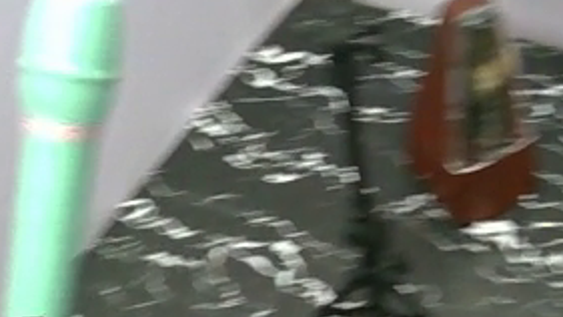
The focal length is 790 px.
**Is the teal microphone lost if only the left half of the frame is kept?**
No

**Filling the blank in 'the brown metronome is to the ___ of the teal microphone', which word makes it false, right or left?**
Left

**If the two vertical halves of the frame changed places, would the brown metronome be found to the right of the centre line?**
No

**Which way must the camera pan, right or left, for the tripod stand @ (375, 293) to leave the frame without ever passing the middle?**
Left

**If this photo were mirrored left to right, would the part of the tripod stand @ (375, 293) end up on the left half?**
Yes

